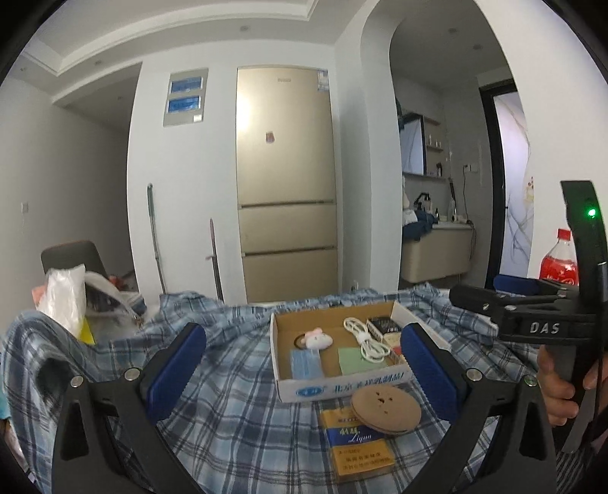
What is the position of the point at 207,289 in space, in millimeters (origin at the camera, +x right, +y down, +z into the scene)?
(-736, 252, 1665)

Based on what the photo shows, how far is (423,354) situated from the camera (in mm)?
82

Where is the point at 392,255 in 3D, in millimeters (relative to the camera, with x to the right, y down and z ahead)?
(587, -8, 1468)

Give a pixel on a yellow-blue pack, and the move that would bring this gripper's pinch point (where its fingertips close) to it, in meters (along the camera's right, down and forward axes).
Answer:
[355,441], offset (0.049, 0.138, 0.033)

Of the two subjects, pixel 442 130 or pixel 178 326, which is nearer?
pixel 178 326

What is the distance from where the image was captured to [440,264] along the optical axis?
1.565m

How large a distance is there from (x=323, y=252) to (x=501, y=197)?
1642 millimetres

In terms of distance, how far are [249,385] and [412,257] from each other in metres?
1.506

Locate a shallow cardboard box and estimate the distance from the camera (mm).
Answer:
(281, 388), 229 mm

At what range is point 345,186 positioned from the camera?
170.6 centimetres

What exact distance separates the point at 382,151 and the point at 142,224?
1.763 metres

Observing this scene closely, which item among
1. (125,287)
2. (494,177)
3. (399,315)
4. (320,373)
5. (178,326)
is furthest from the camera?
(125,287)

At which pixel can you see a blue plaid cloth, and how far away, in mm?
[236,380], 275 mm

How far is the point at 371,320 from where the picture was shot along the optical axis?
1.319 ft

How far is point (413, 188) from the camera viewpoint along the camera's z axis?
1.863m

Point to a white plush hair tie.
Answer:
[318, 338]

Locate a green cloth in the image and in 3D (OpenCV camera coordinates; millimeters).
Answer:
(359, 360), at (81, 152, 310)

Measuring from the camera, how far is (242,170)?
1089 mm

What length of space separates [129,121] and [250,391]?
3.709 m

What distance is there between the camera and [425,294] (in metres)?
0.453

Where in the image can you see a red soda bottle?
(561, 266)

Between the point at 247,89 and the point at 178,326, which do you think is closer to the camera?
the point at 178,326

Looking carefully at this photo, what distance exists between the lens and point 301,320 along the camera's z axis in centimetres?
41.0
